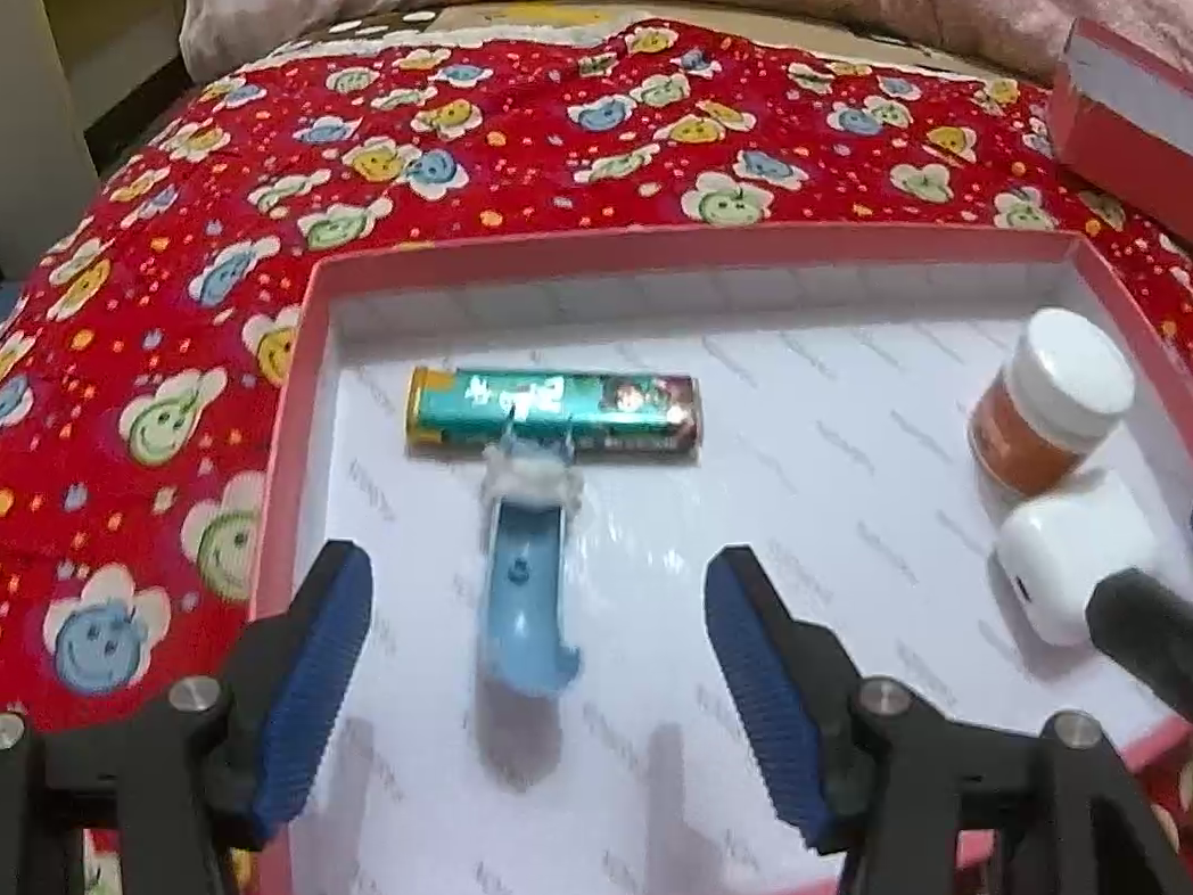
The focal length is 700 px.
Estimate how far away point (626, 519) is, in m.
0.175
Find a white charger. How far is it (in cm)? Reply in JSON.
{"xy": [1084, 532], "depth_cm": 14.0}
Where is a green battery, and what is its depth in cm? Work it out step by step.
Pixel: (458, 408)
Opposite edges: (406, 407), (700, 417)
Span in pixels = √((700 − 406)² + (417 − 407)²) = 294 px
True span ≈ 7.9 cm
Depth = focal length × true span / span in pixels = 700 × 7.9 / 294 = 18.8 cm
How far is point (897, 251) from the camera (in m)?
0.207
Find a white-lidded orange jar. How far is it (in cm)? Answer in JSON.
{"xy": [1064, 387], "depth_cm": 14.4}
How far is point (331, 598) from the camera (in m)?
0.100
